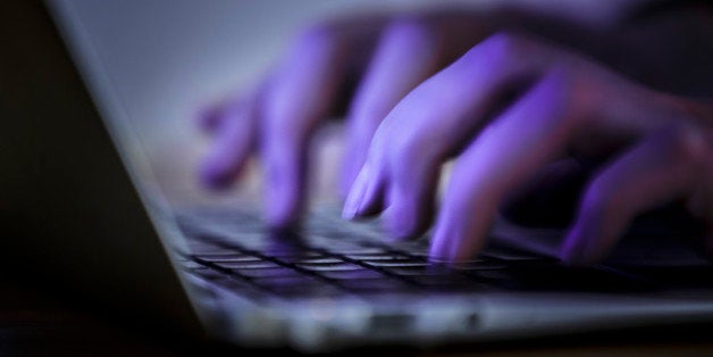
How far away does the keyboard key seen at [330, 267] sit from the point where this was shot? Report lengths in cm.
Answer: 33.9 centimeters.
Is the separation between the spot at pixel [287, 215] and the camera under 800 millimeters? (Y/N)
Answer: Y.
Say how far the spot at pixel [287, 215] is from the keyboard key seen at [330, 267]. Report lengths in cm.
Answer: 1.7 centimeters.
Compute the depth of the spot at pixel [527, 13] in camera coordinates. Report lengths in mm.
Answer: 358 millimeters.
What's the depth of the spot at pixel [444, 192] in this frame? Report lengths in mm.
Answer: 342 millimeters.
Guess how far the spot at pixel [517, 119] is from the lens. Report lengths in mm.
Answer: 341 millimeters.
